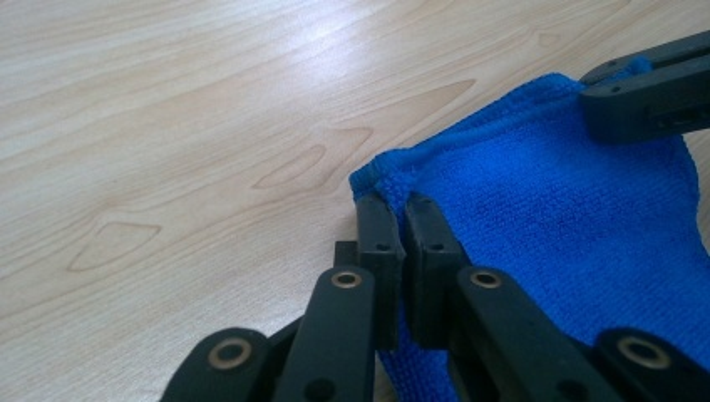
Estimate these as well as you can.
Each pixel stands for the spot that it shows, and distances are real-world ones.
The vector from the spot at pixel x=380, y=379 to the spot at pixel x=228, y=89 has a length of 145 mm.
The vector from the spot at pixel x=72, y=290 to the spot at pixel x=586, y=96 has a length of 188 mm.
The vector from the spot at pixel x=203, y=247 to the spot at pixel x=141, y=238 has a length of 23 mm.
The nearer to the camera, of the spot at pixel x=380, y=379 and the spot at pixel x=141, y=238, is the spot at pixel x=380, y=379.
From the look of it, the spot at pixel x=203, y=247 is 134 mm from the camera.
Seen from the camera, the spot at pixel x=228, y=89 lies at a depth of 176 mm.
